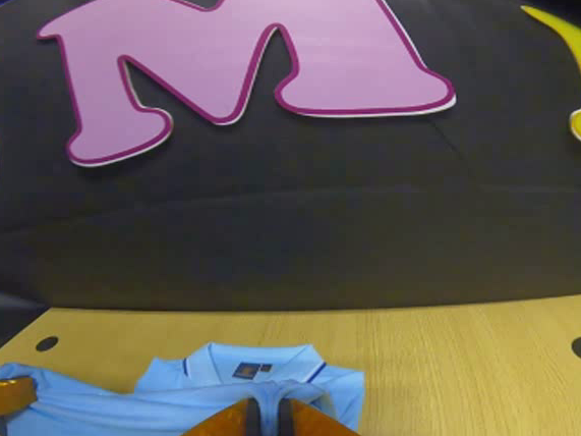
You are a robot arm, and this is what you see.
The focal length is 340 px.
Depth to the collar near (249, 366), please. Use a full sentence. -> From the look of it, the collar near (249, 366) is 37 centimeters from the camera.
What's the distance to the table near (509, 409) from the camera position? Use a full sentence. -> The depth of the table near (509, 409) is 22 centimeters.
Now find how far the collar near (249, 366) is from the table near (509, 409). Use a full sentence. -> The distance from the table near (509, 409) to the collar near (249, 366) is 31 centimeters.
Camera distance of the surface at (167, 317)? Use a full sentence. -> The depth of the surface at (167, 317) is 50 centimeters.
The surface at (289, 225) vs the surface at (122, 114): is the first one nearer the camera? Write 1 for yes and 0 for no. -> 0
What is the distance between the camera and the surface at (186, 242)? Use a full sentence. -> The depth of the surface at (186, 242) is 39 centimeters.
